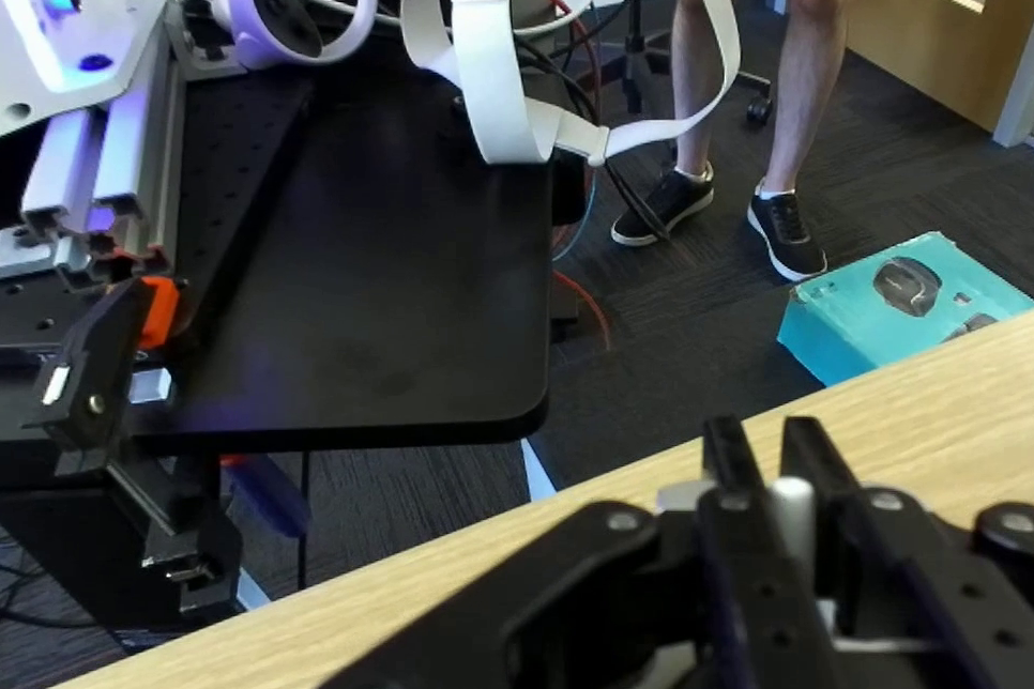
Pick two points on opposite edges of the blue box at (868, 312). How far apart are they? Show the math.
Actual size ~ 17.8 cm
Endpoints: (785, 345), (987, 268)
Apparent size = sqrt((987 - 785)**2 + (345 - 268)**2) = 216 px
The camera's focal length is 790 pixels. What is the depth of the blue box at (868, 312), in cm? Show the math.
Depth = focal length * actual size / apparent size = 790 * 17.8 / 216 = 65.1 cm
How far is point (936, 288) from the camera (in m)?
0.640
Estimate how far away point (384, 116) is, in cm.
50.0
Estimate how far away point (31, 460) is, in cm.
32.3
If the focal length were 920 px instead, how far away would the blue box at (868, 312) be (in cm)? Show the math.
Depth = focal length * actual size / apparent size = 920 * 17.8 / 216 = 75.8 cm
